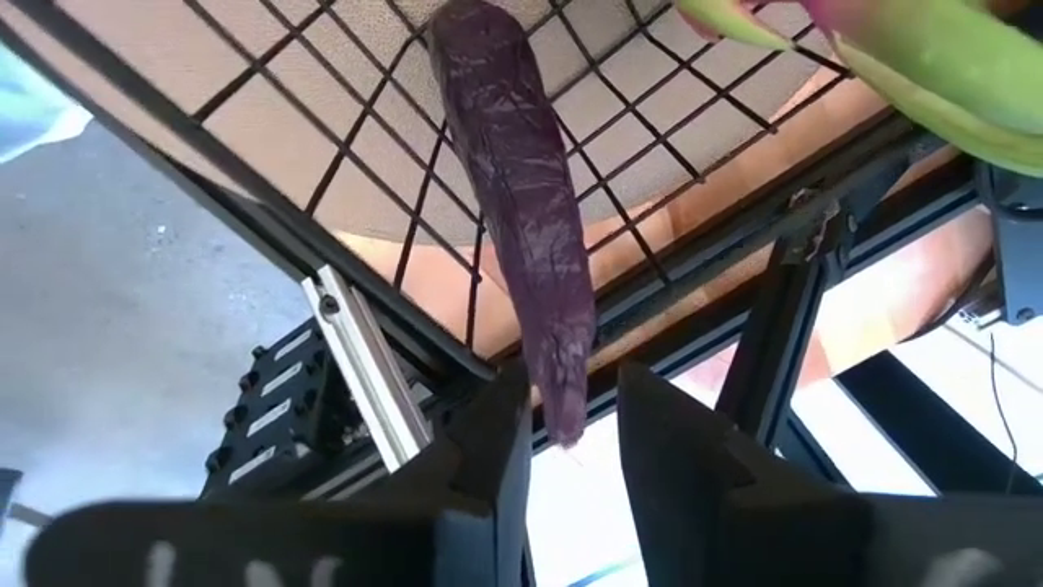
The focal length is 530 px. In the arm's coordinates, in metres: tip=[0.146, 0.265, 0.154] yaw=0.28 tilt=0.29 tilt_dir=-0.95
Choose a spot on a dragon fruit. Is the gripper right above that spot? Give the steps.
Dragon fruit: at (950, 64)
Spot straight below the gripper: (508, 124)
Offset right in the image ≈ 0.078 m
Offset up in the image ≈ 0.055 m
Image right, in the arm's axes = (cos(yaw), sin(yaw)) = (cos(0.28), sin(0.28)) = (0.961, 0.276)
Image up, in the arm's axes = (-sin(yaw), cos(yaw)) = (-0.276, 0.961)
Move = offset right · image right + offset up · image up = 0.078 · (0.961, 0.276) + 0.055 · (-0.276, 0.961) = (0.060, 0.074) m
Target = tip + move = (0.146, 0.265) + (0.060, 0.074) = (0.206, 0.339) m
Length of the move = √(0.060² + 0.074²) = 0.095 m
Lined up (within 0.02 m)? 0.095 ≥ 0.02, so no
